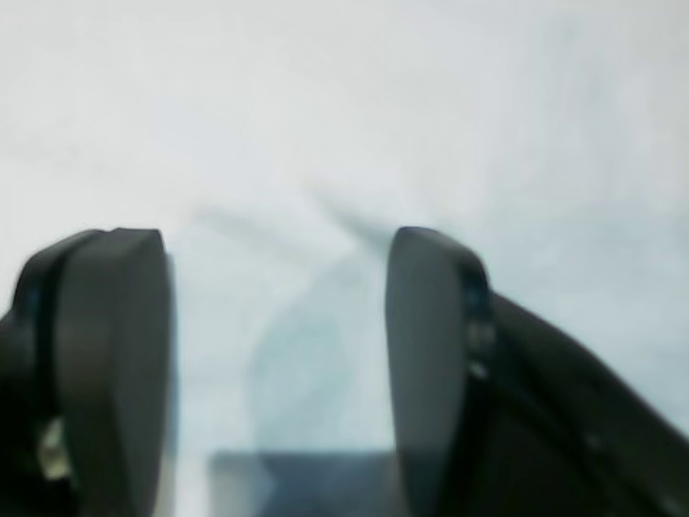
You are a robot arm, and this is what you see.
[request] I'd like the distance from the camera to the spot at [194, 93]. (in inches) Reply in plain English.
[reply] The spot at [194, 93] is at a depth of 5 inches.
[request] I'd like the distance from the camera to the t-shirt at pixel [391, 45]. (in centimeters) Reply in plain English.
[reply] The distance between the lens and the t-shirt at pixel [391, 45] is 13 centimeters.
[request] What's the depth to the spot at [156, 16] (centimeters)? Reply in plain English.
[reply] Relative to the camera, the spot at [156, 16] sits at a depth of 14 centimeters.
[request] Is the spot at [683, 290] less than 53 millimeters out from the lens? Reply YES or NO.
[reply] NO
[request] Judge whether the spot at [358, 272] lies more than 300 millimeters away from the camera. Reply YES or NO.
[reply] NO
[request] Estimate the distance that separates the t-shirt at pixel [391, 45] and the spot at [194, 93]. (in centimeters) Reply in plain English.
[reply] Going straight from the t-shirt at pixel [391, 45] to the spot at [194, 93] covers 4 centimeters.
